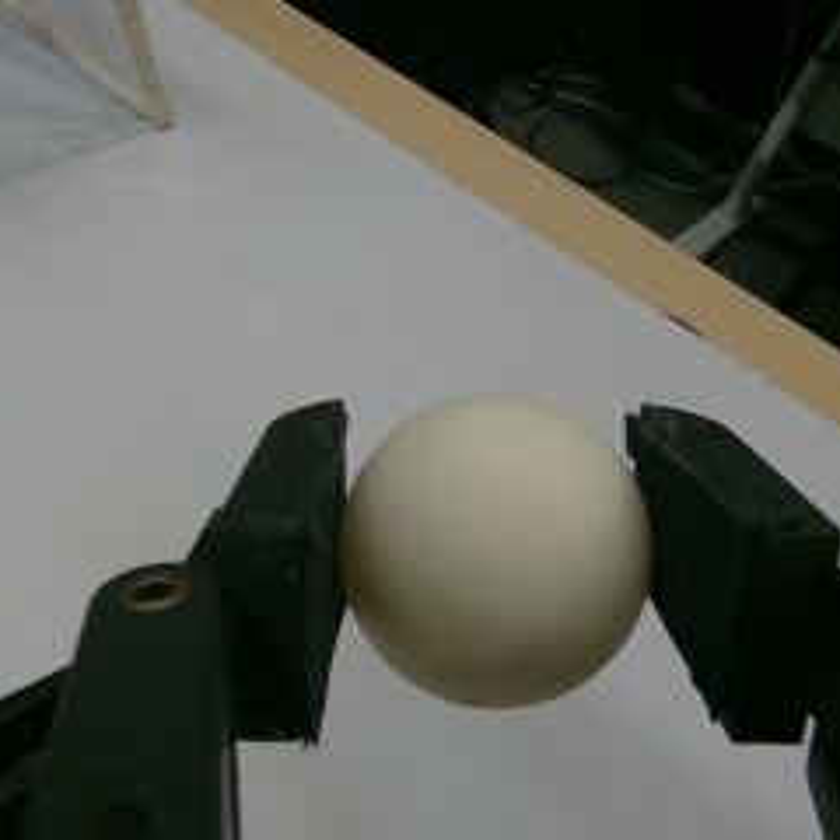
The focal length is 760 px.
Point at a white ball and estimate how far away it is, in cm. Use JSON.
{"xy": [495, 516], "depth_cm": 8.2}
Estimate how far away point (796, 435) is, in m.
0.351
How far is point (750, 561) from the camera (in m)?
0.071
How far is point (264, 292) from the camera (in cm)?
34.2
